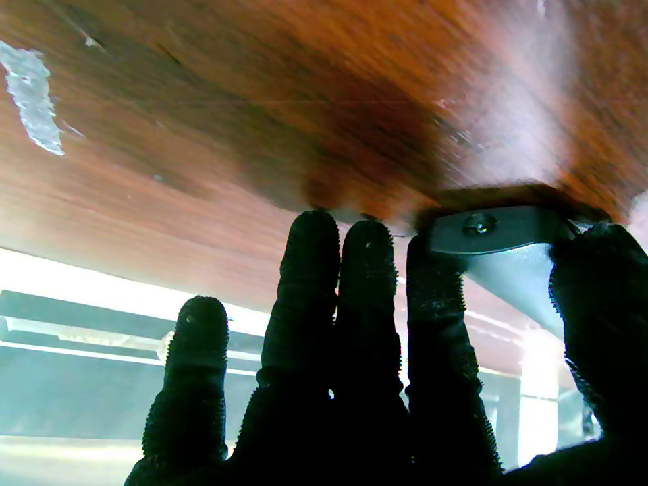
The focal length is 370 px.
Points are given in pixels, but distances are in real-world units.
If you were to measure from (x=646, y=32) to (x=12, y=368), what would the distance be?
1.674 feet

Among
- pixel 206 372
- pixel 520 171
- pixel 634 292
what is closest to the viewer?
pixel 634 292

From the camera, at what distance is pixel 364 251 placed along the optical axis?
10.3cm

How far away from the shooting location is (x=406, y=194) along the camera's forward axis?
10.2 cm

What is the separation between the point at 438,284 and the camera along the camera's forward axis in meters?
0.108

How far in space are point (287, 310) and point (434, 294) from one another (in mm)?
44

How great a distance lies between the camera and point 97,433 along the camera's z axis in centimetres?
41.3

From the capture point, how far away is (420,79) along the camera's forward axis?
6.2cm

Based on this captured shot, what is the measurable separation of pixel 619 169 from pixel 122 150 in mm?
130

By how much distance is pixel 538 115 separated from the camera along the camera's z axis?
63 mm

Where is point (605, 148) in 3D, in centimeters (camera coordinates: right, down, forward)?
(5.5, -1.9, 6.7)

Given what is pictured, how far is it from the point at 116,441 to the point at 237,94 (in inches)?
18.55

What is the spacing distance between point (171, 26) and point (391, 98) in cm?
4.0

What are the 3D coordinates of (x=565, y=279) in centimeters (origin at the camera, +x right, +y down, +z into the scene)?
(4.9, 0.7, 7.0)

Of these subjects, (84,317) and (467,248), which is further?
(84,317)

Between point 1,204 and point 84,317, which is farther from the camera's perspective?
point 84,317

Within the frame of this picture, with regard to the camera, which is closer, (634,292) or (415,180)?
(634,292)

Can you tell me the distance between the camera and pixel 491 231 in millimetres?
87

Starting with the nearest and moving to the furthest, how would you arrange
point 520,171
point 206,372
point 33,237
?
point 520,171 → point 206,372 → point 33,237

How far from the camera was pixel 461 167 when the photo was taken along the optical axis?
84mm

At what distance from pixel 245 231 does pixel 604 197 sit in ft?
0.442

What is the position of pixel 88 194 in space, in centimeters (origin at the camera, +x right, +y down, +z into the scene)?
(-9.9, -2.0, 16.5)

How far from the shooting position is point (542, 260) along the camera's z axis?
0.085 meters
